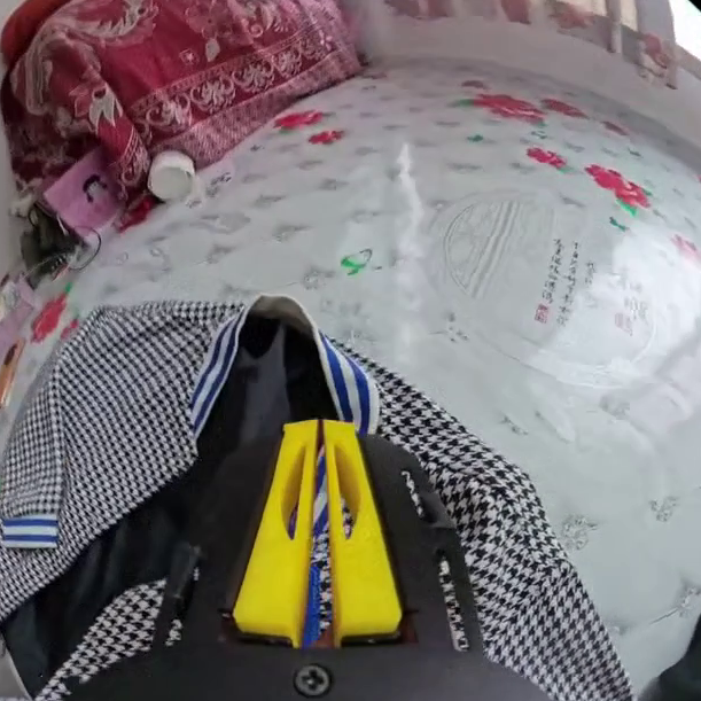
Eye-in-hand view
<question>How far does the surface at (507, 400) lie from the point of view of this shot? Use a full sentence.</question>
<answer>Along the camera's viewing axis, the surface at (507, 400) is 12.4 in out.</answer>
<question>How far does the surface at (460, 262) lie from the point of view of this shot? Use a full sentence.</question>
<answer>Along the camera's viewing axis, the surface at (460, 262) is 16.9 in out.</answer>
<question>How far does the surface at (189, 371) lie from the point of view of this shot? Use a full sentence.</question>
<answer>Along the camera's viewing axis, the surface at (189, 371) is 14.1 in out.</answer>
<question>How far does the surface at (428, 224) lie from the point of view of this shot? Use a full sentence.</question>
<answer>Along the camera's viewing axis, the surface at (428, 224) is 19.0 in out.</answer>
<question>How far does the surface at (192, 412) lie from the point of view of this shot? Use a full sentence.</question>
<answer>Along the camera's viewing axis, the surface at (192, 412) is 13.2 in out.</answer>
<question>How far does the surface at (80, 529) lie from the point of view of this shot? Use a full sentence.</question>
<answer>Along the camera's viewing axis, the surface at (80, 529) is 10.3 in out.</answer>
